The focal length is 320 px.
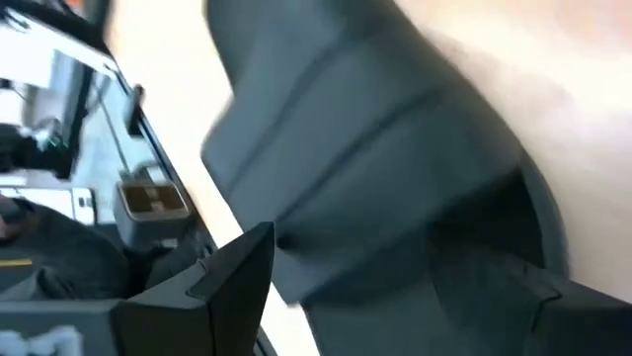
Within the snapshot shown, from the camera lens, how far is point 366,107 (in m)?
0.103

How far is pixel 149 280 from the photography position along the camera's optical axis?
1.951 feet

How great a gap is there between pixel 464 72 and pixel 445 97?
0.119 feet

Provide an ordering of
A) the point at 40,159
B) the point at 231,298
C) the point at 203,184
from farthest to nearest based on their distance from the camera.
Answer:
the point at 40,159 > the point at 203,184 > the point at 231,298

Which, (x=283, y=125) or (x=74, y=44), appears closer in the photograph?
(x=283, y=125)

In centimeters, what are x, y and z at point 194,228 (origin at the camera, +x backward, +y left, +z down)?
(-24.8, 9.6, 3.9)

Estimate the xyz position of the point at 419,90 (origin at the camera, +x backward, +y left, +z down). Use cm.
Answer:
(-9.8, -3.1, -2.7)

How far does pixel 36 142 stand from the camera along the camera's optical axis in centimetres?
52.2

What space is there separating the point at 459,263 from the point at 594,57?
0.079 meters

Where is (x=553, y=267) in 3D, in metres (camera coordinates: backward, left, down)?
(-0.097, -0.072, 0.027)

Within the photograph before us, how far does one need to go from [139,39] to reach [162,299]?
40.7 centimetres

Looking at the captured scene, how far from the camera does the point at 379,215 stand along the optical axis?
103mm

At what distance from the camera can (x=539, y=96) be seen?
4.23 inches

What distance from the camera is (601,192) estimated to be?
0.316 ft

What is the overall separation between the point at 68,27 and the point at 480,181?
1.889ft

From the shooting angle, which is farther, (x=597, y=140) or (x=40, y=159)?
(x=40, y=159)

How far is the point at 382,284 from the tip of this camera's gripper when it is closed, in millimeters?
40

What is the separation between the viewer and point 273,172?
0.126 m

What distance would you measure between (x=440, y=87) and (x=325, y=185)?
0.160ft

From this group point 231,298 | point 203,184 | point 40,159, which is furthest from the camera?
point 40,159

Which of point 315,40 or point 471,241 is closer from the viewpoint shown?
point 471,241

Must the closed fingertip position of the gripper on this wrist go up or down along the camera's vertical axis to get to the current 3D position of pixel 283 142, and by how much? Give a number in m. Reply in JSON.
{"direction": "up", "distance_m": 0.032}

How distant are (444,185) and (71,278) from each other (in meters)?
0.661

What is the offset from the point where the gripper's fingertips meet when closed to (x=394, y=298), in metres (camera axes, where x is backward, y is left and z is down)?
(-0.024, -0.022, 0.031)

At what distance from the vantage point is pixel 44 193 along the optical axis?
8.365ft

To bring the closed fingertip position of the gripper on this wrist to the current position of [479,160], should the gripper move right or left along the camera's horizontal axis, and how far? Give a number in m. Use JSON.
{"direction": "right", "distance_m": 0.037}

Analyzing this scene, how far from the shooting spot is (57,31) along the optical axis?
0.430m
